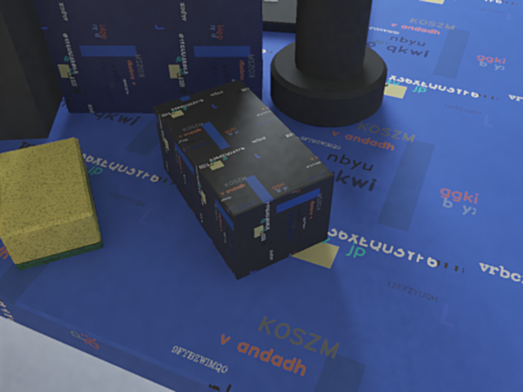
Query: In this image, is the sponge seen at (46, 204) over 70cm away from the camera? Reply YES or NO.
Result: NO
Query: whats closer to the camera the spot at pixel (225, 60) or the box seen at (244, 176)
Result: box seen at (244, 176)
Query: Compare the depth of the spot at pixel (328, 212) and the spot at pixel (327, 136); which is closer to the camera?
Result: spot at pixel (328, 212)
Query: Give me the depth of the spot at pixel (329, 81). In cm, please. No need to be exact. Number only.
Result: 44
